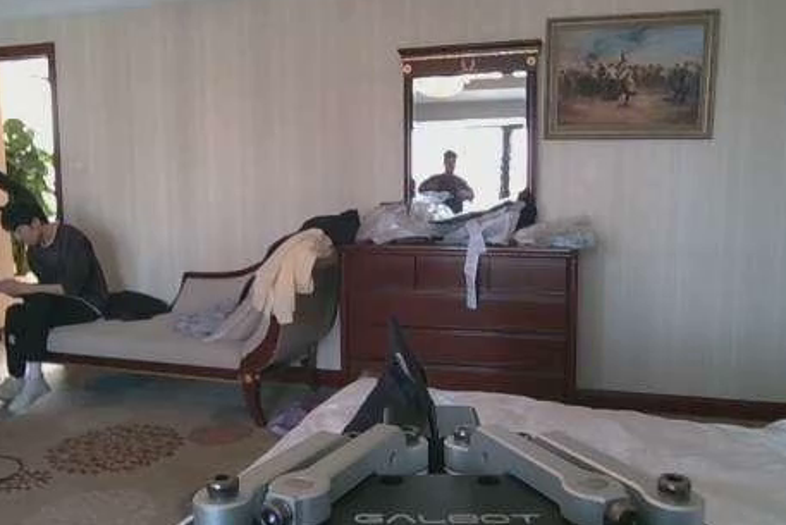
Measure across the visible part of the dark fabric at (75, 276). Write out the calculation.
True size ≈ 47.7 cm
Edge pixels: (51, 245), (102, 310)
Size in the image = √((102 - 51)² + (310 - 245)²) = 83 px
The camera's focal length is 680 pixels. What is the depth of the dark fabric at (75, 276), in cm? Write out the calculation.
Distance = focal length · true size / size in the image = 680 · 47.7 / 83 = 390.8 cm
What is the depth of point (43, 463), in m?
2.874
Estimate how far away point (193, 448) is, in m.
3.043
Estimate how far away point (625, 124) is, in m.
3.400
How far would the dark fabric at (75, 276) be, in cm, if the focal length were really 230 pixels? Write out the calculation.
Distance = focal length · true size / size in the image = 230 · 47.7 / 83 = 132.2 cm
